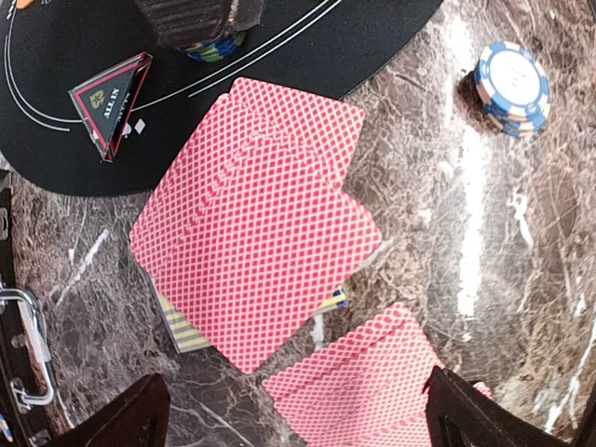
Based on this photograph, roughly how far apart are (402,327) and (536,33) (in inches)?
7.39

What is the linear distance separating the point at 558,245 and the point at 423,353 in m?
0.095

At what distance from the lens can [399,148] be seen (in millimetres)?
145

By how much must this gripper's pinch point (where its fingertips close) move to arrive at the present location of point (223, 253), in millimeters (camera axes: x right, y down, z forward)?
(-31, -41, 44)

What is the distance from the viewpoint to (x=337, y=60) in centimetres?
14.6

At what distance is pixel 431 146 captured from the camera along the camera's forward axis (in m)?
0.142

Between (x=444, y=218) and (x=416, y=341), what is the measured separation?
0.204ft

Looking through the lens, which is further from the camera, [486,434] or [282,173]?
[282,173]

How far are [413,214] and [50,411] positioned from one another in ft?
1.107

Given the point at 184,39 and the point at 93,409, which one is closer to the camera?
the point at 184,39

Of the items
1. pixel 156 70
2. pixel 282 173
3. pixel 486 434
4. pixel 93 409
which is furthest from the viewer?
pixel 93 409

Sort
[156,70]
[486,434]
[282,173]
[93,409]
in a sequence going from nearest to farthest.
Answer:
1. [486,434]
2. [282,173]
3. [156,70]
4. [93,409]

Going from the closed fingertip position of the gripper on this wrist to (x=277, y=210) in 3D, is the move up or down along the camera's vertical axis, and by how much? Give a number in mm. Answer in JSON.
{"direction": "up", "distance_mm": 60}

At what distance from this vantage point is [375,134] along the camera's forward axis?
0.147 metres

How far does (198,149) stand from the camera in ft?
0.457

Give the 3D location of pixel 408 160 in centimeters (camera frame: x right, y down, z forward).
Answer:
(5.7, -3.1, 14.4)

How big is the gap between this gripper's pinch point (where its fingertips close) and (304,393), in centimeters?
7.2

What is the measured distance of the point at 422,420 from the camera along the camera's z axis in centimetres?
14.4

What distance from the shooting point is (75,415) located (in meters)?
0.195

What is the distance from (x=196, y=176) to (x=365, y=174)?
7.9 centimetres

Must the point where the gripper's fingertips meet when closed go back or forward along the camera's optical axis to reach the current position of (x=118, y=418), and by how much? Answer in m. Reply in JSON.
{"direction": "back", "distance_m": 0.030}

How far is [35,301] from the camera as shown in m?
0.193

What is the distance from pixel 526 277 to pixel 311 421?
140 millimetres

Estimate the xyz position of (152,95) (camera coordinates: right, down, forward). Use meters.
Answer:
(-0.081, -0.076, 0.166)

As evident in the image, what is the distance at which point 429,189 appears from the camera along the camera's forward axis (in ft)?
0.469

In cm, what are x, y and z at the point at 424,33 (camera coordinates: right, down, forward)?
(7.2, -10.2, 13.9)

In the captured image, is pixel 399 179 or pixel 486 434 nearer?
pixel 486 434
